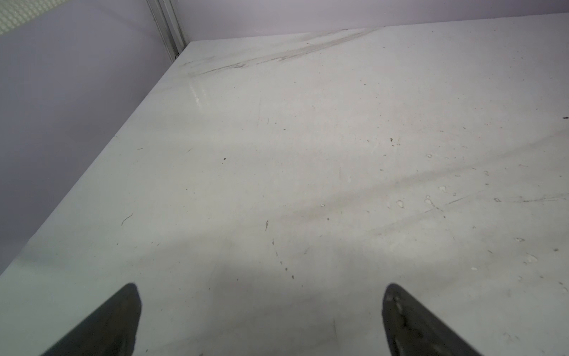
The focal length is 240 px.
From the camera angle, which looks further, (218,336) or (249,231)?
(249,231)

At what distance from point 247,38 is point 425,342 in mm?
411

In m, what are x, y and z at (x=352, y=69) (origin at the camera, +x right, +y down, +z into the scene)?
(0.081, -0.123, 0.291)

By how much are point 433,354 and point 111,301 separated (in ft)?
0.333

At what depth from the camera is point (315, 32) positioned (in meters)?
0.362

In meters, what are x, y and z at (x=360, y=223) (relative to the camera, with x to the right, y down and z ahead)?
(0.052, 0.029, 0.176)

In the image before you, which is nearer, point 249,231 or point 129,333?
point 129,333

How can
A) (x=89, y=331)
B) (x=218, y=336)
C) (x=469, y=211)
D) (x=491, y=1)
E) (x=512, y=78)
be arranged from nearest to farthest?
(x=89, y=331)
(x=218, y=336)
(x=469, y=211)
(x=512, y=78)
(x=491, y=1)

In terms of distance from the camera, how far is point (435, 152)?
205 mm

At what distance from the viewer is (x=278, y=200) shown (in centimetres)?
19.2

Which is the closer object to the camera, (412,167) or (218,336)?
(218,336)

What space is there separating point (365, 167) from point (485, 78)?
0.168 meters

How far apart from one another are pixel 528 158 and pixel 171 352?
27.4 centimetres

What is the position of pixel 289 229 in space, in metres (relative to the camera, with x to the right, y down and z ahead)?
(0.003, 0.034, 0.178)

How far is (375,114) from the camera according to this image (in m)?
0.239

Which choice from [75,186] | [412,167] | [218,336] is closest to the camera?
[218,336]

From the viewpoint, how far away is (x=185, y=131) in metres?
0.255

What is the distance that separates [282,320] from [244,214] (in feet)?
0.238

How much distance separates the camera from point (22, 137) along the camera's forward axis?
21.3cm

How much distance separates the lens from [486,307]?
14.2 cm

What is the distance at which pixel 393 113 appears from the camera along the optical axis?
238 mm

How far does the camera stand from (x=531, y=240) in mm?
160

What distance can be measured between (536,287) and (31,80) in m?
0.426
